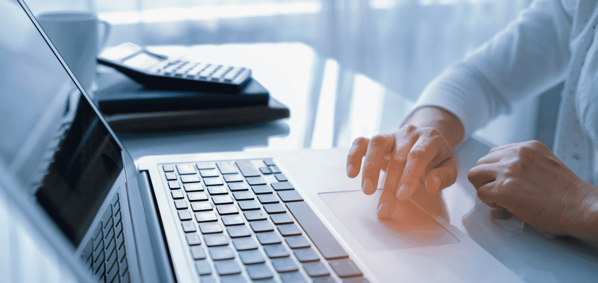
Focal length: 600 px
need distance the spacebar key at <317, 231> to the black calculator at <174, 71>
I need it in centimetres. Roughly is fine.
approx. 30 centimetres
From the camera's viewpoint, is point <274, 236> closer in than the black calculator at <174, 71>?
yes
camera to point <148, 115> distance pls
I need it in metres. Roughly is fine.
approx. 0.56 metres
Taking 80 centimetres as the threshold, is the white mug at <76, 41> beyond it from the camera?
no
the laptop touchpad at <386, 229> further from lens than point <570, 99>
no
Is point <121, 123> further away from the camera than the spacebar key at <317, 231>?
yes
